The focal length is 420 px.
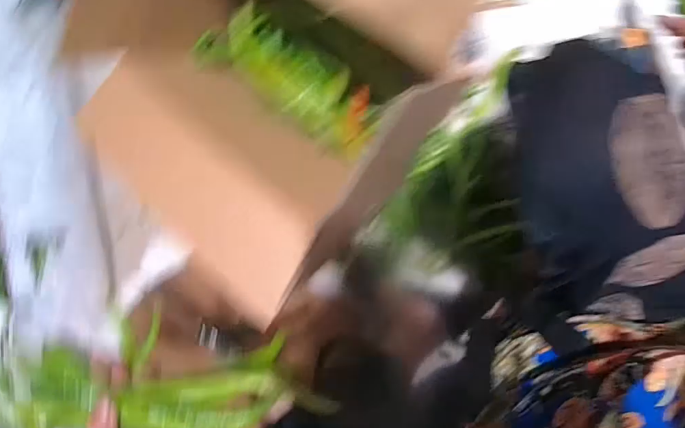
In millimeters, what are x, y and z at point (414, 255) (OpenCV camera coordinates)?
(121, 69, 699)

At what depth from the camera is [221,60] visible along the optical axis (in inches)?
20.78

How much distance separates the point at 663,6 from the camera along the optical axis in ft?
1.34

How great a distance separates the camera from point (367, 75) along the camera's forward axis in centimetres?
45.2

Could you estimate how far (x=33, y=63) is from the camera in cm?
76.2

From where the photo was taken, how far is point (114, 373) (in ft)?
0.94

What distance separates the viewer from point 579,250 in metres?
0.21

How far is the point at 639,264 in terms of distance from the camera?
0.20 m

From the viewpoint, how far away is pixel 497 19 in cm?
49.7

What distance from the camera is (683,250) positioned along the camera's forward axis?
0.19 meters
